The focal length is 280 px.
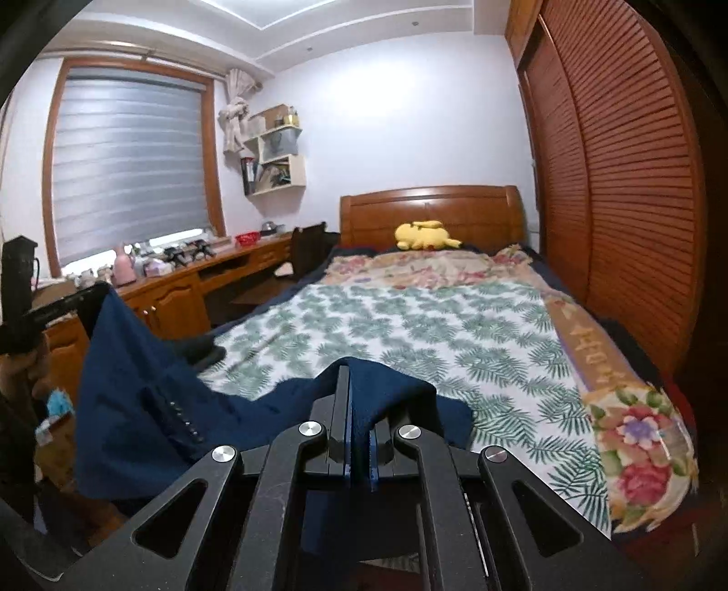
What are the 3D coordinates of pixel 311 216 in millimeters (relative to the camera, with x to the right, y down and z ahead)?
(-403, -771, 2459)

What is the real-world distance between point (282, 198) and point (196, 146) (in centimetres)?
98.5

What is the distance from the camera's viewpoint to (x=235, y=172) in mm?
2181

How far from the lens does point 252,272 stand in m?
1.92

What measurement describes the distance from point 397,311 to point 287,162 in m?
1.81

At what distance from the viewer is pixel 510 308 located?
864 millimetres

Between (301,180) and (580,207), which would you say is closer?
(580,207)

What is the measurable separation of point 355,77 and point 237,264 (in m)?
1.90

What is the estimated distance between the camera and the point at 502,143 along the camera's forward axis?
1.71 m

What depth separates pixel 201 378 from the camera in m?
0.69

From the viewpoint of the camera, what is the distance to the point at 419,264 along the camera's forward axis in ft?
5.69

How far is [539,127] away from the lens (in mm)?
1214

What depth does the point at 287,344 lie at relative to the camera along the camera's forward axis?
87.2 cm

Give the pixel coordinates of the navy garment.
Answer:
(137,400)

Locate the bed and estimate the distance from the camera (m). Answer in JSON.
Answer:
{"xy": [455, 328], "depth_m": 0.848}

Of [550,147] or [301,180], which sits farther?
[301,180]

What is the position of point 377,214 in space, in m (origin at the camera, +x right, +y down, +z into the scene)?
(0.171, -0.689, 2.162)

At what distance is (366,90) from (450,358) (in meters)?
2.31

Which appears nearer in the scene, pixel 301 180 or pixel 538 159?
pixel 538 159
